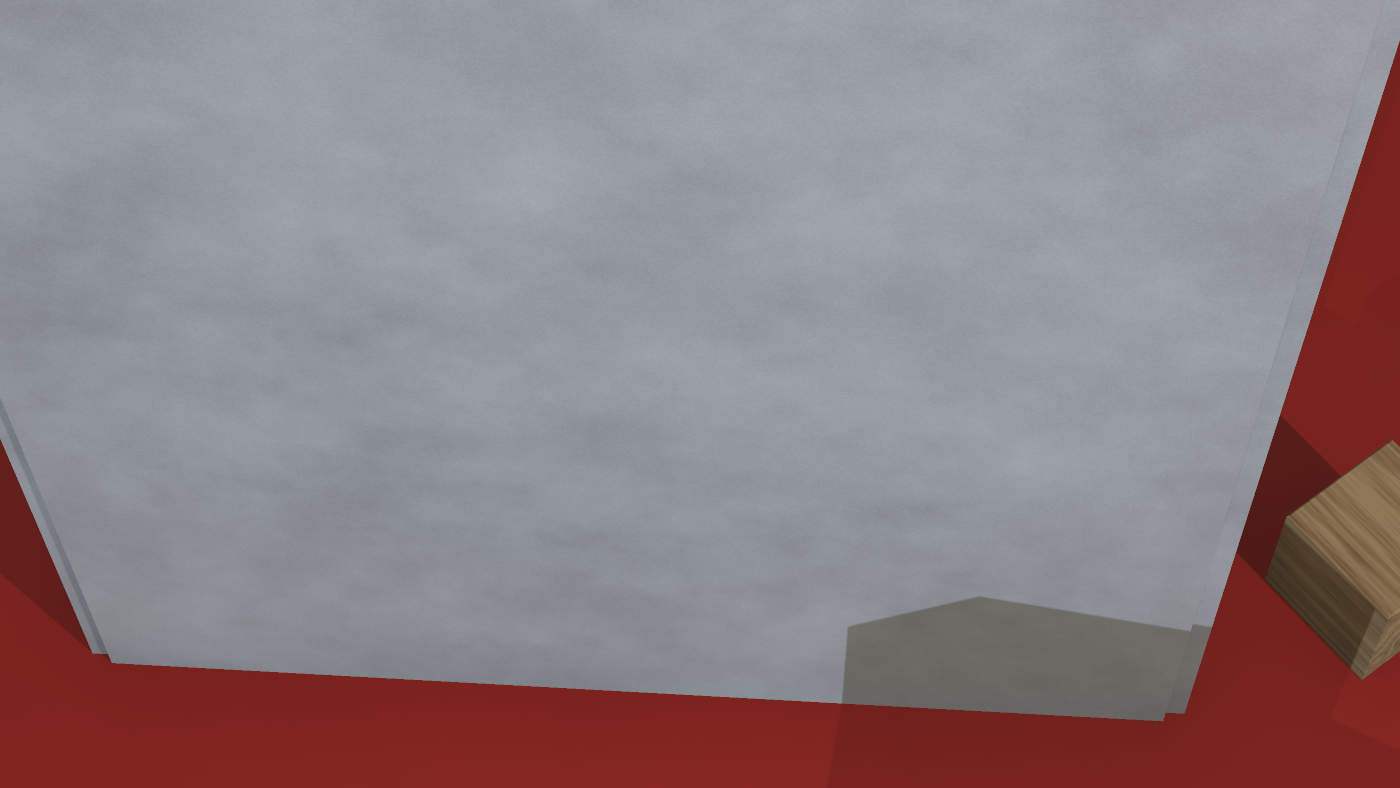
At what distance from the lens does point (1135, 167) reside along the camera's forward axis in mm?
792

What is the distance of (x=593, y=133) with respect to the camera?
79.4cm

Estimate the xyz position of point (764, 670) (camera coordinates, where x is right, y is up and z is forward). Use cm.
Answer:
(2.3, -10.0, 107.8)

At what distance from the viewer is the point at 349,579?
103.6 centimetres

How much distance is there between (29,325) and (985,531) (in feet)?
1.023

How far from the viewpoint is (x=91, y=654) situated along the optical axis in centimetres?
111.1

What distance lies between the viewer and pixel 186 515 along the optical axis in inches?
39.45

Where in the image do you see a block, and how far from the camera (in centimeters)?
[1347,562], 106.8 centimeters

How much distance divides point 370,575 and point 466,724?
9.1 centimetres

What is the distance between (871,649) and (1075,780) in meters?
0.094

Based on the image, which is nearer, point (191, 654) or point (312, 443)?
point (312, 443)

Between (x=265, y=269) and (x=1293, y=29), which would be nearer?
(x=1293, y=29)

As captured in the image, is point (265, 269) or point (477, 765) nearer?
point (265, 269)

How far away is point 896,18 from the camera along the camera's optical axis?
29.25 inches

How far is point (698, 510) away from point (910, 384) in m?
0.109

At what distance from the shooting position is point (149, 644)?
3.587 feet

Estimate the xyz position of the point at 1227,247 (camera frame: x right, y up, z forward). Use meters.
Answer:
(0.145, 0.040, 0.822)

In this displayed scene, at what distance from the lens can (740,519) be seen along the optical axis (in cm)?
97.9
